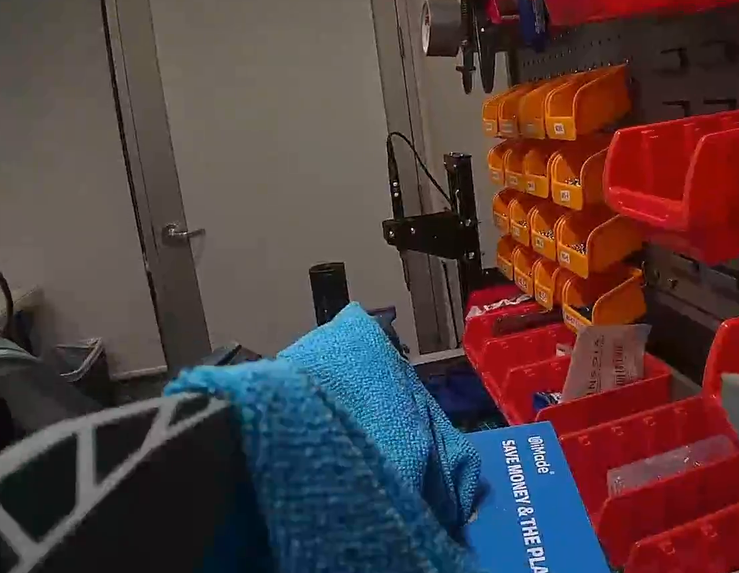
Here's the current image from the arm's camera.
Identify the one closer to the camera: point (629, 111) or point (195, 304).
point (629, 111)

From the camera, how far is point (422, 285)?
2.78m

What depth would a depth sensor at the camera report for point (130, 275)?
2.68m

